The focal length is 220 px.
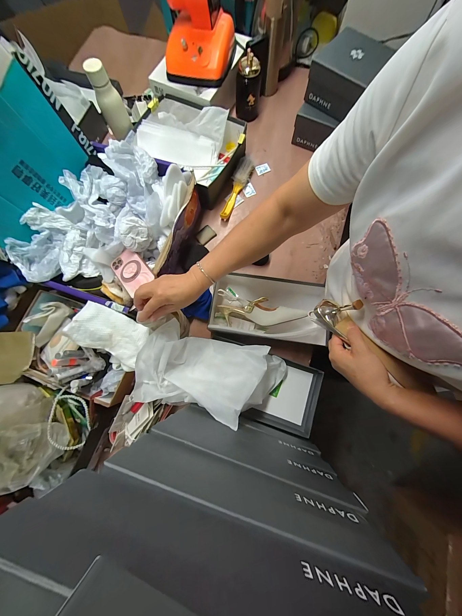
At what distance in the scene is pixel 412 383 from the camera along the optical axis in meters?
0.324

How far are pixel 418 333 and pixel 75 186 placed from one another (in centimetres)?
66.9

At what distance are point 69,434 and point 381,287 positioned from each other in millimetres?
660

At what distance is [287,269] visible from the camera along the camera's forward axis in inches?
25.57

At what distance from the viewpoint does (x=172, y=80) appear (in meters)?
0.661

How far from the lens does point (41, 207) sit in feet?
1.564

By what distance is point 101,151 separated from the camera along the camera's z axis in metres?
0.582

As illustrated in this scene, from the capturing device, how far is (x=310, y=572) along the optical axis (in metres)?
0.167

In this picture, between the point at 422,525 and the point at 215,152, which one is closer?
the point at 215,152

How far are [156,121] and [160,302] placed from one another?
0.631m

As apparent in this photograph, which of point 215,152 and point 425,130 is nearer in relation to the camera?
point 425,130

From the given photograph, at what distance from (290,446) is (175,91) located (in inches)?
40.37

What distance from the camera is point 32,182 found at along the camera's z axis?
45.9 centimetres

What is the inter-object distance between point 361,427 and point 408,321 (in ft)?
4.435

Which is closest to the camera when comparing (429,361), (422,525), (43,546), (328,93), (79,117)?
(43,546)

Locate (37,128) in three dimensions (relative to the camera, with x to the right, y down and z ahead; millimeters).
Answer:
(-393, -364, 436)

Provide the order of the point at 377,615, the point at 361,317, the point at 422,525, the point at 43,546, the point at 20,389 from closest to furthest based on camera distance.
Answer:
1. the point at 43,546
2. the point at 377,615
3. the point at 361,317
4. the point at 20,389
5. the point at 422,525

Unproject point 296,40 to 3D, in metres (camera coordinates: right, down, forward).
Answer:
(0.239, -0.970, 0.782)

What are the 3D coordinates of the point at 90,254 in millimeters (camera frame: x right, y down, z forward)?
(-333, -126, 511)

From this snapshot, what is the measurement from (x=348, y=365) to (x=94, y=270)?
58.0 cm

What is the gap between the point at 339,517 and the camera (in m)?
0.245

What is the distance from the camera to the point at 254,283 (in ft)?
2.089

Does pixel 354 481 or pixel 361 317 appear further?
pixel 354 481
